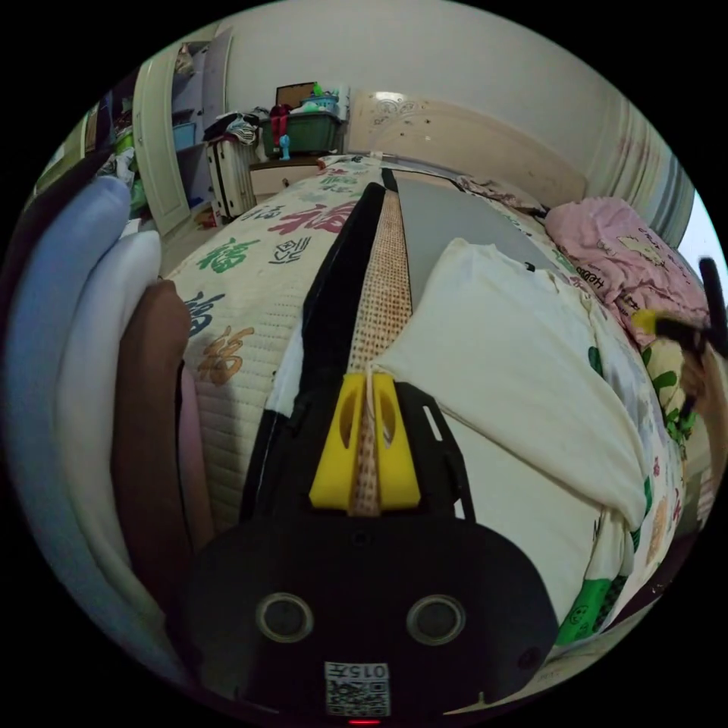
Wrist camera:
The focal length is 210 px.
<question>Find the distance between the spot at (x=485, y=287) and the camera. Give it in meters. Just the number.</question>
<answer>0.324</answer>
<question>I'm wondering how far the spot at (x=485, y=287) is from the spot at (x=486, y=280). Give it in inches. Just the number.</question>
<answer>1.0</answer>
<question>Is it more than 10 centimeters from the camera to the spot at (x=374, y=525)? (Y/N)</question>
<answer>N</answer>
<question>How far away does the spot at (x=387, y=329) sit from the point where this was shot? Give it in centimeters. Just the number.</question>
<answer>25.9</answer>
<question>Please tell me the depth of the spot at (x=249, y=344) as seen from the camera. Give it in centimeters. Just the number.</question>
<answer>23.0</answer>
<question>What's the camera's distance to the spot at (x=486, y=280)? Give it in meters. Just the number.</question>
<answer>0.337</answer>
